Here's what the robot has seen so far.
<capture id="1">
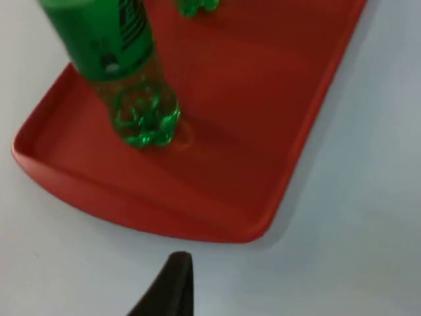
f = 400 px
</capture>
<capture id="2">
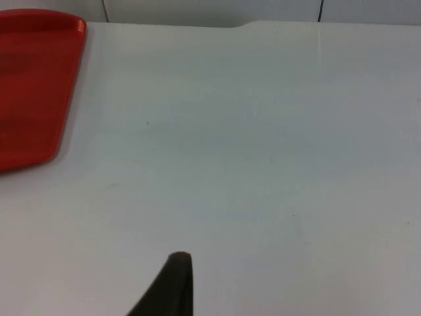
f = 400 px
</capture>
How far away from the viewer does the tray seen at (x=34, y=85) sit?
25.1 inches or so.
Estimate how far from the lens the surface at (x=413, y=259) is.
Approximately 16.6 inches.
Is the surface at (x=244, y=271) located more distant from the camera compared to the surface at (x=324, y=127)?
nope
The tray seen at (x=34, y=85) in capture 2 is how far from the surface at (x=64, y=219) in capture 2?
Around 10.8 inches.
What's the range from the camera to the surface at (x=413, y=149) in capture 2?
Depth: 20.5 inches.
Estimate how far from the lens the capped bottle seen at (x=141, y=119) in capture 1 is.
Somewhere near 13.2 inches.
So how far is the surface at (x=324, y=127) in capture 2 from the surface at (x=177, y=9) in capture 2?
I get 15.0 inches.
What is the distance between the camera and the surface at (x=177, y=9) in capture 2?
Depth: 29.7 inches.
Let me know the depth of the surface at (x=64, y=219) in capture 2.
Its depth is about 18.6 inches.
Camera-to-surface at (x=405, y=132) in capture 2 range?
It's 21.3 inches away.
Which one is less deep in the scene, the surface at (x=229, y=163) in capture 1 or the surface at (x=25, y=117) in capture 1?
The surface at (x=229, y=163) in capture 1 is the nearer one.
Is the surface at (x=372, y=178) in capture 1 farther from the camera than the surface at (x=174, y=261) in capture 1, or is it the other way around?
The surface at (x=372, y=178) in capture 1 lies farther out.
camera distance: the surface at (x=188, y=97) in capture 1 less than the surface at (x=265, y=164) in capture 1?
nope
